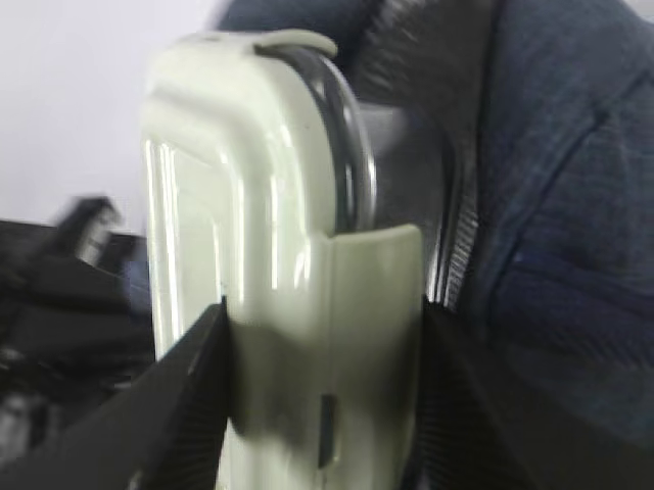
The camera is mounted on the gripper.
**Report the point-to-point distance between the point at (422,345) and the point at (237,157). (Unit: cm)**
5.4

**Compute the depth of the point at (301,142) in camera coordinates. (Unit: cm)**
9.3

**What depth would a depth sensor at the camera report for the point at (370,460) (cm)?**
10.4

